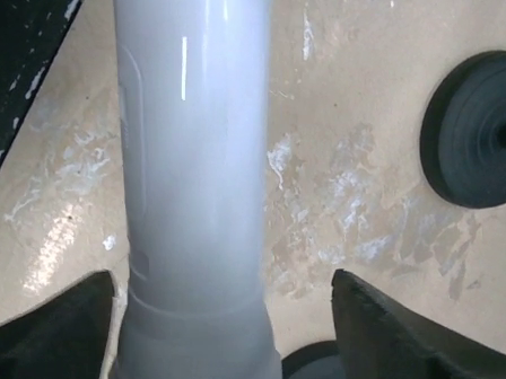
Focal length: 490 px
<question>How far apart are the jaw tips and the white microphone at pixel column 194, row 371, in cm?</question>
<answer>3 cm</answer>
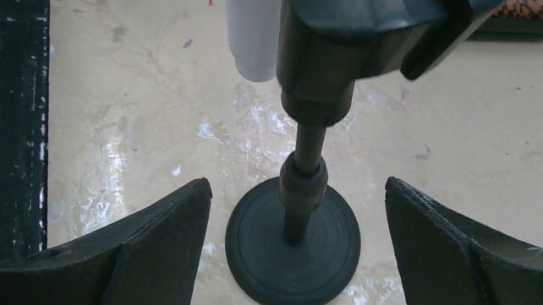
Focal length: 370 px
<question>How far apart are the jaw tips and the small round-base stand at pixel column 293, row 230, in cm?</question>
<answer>11 cm</answer>
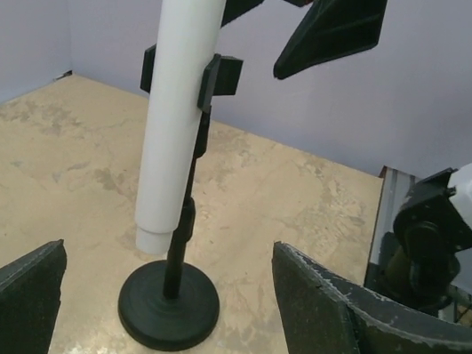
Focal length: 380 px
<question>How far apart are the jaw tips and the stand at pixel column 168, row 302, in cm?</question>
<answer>27 cm</answer>
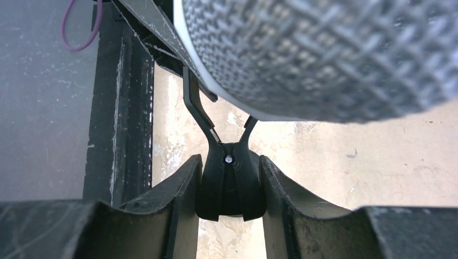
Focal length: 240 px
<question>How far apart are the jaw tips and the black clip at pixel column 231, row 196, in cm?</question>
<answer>3 cm</answer>
